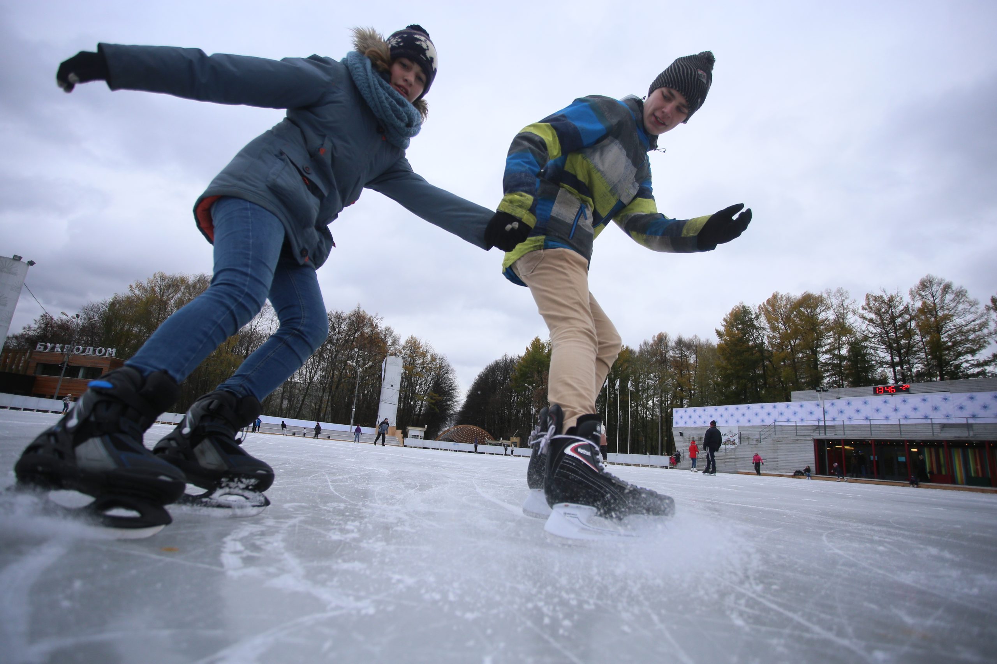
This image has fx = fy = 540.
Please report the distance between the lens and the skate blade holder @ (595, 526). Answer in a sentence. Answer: From the viewpoint of this photo, the skate blade holder @ (595, 526) is 1.3 meters away.
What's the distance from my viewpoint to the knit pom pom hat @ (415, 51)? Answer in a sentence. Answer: The knit pom pom hat @ (415, 51) sits 1.6 meters from the camera.
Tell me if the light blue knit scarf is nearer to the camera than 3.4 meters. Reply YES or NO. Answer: YES.
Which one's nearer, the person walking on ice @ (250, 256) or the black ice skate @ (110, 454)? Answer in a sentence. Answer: Of the person walking on ice @ (250, 256) and the black ice skate @ (110, 454), the camera is closer to the black ice skate.
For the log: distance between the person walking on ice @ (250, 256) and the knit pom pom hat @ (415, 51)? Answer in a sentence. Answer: A string stretched from the person walking on ice @ (250, 256) to the knit pom pom hat @ (415, 51) would measure 0.8 meters.
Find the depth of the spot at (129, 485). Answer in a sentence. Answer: From the viewpoint of this photo, the spot at (129, 485) is 1.0 meters away.
